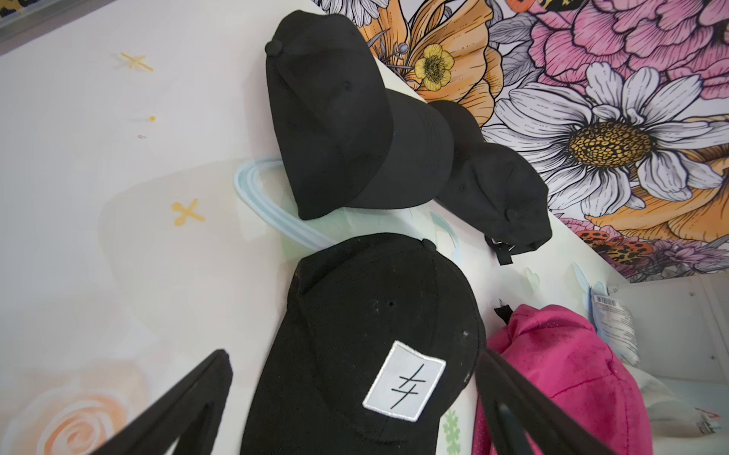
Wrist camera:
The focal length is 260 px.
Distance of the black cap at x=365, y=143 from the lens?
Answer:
9.2 inches.
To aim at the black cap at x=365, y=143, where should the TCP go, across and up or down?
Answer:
Needs 0.3 inches right and 1.6 inches up to point at the black cap at x=365, y=143.
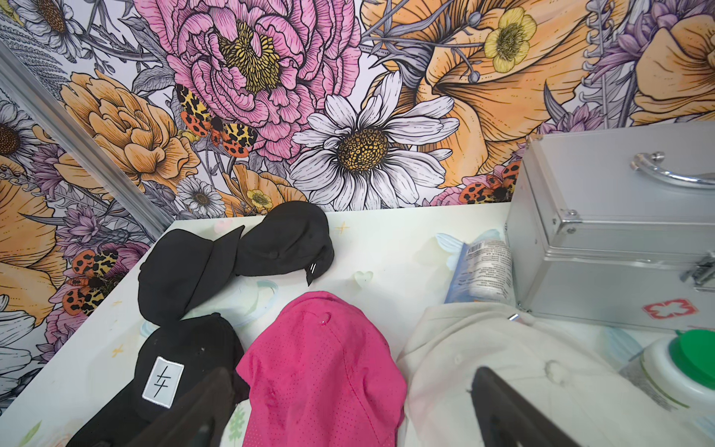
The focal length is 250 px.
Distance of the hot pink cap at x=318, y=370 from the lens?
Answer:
10.2 inches.
